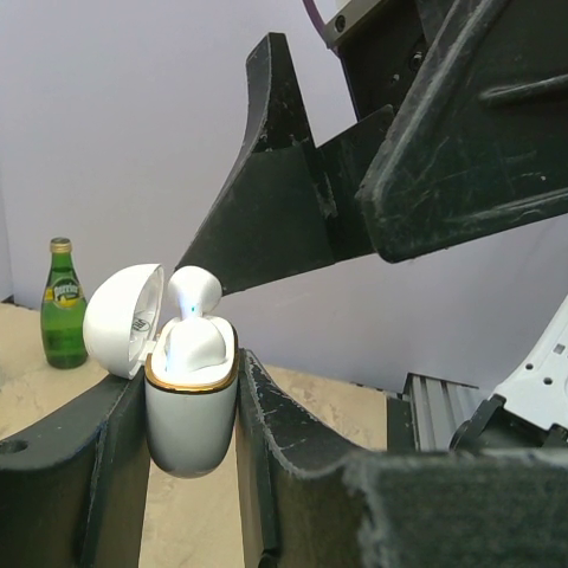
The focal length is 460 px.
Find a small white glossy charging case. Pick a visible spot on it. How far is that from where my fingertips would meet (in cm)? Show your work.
Where the fingertips would meet: at (195, 364), depth ≈ 14.8 cm
Small white glossy charging case: at (191, 405), depth ≈ 10.0 cm
Forward = object depth - fingertip depth = 10.0 - 14.8 = -4.8 cm
Right of the fingertips ≈ 0.2 cm
Down from the fingertips ≈ 0.1 cm
Total distance = √(forward² + right² + down²) = √((-4.8)² + 0.2² + 0.1²) = 4.8 cm
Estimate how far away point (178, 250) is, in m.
0.75
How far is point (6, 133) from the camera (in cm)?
78.0
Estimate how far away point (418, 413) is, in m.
0.62
